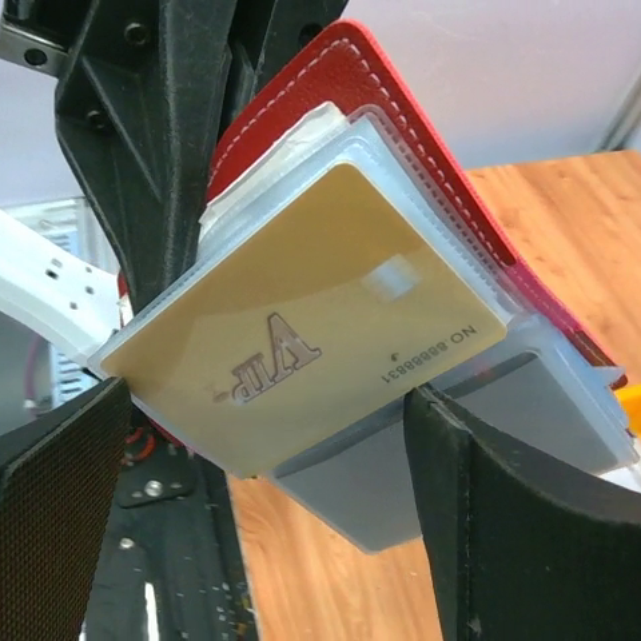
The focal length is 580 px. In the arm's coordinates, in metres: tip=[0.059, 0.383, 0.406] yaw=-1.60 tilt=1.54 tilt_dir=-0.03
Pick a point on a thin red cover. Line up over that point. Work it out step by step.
Thin red cover: at (339, 72)
Spot straight below the gripper: (266, 392)
Error right in the picture ≈ 0.008 m
Error up in the picture ≈ 0.020 m
Picture right, in the arm's axes = (cos(yaw), sin(yaw)) = (cos(-1.60), sin(-1.60)) = (-0.029, -1.000)
Picture up, in the arm's axes = (-sin(yaw), cos(yaw)) = (1.000, -0.029)
Move = error right × picture right + error up × picture up = 0.008 × (-0.029, -1.000) + 0.020 × (1.000, -0.029) = (0.020, -0.009) m
Target = tip + move = (0.059, 0.383) + (0.020, -0.009) = (0.079, 0.374) m
Length of the move = √(0.020² + (-0.009)²) = 0.022 m
Lined up before moving (within 0.02 m)? 0.022 ≥ 0.02, so no
